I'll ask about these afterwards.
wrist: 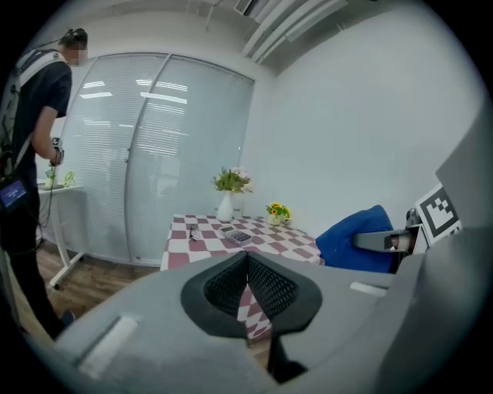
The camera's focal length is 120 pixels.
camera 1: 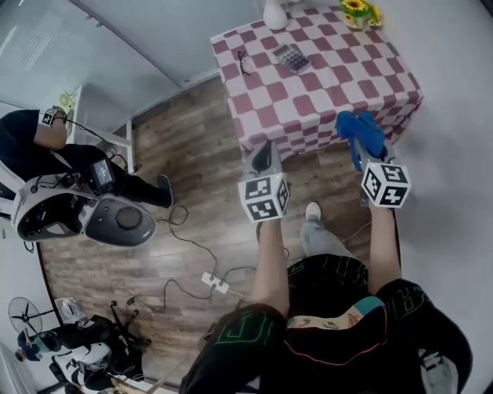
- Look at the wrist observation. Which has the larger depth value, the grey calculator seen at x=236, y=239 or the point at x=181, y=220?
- The point at x=181, y=220.
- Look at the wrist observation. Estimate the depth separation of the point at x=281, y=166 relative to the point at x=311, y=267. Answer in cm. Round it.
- 92 cm.
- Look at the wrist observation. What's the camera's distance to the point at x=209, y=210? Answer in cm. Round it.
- 116 cm.
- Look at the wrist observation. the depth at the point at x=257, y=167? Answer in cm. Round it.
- 128 cm.
